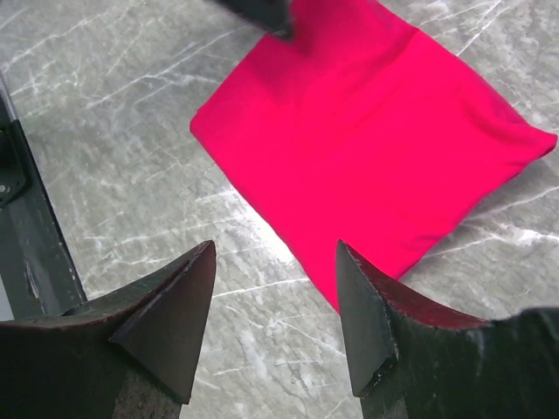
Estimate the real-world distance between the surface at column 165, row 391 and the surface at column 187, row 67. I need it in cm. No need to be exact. ~40 cm
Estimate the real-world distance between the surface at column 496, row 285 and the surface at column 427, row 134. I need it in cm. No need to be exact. ~13 cm
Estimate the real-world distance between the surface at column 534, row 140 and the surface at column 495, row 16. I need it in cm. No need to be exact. ~13 cm
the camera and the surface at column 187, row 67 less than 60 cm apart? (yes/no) yes
